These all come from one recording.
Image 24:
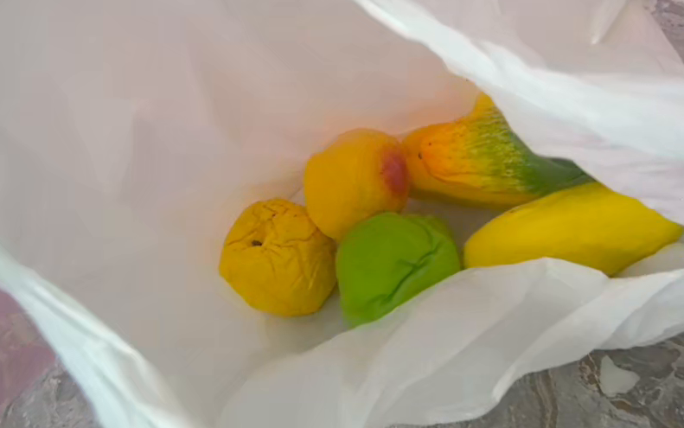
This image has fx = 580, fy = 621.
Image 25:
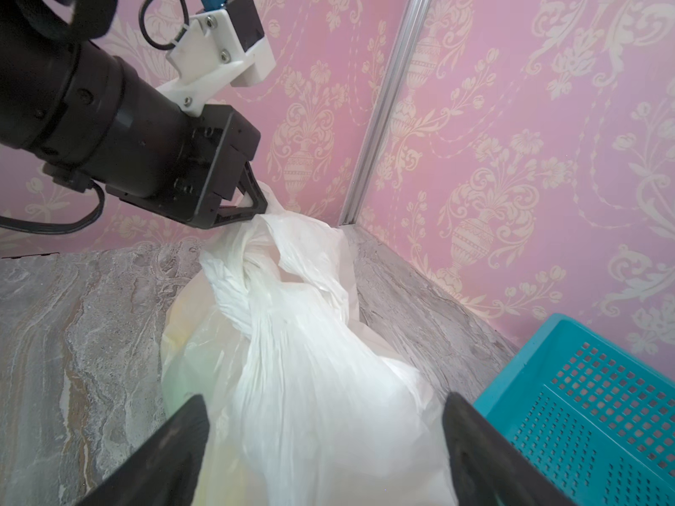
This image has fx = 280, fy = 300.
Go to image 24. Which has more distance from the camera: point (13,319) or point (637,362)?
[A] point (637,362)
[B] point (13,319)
B
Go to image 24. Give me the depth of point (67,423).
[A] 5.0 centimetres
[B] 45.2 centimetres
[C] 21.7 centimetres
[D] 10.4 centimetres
B
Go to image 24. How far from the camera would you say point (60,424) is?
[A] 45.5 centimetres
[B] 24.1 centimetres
A
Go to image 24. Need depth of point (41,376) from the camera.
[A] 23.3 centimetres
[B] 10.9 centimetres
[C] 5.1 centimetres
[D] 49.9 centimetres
D
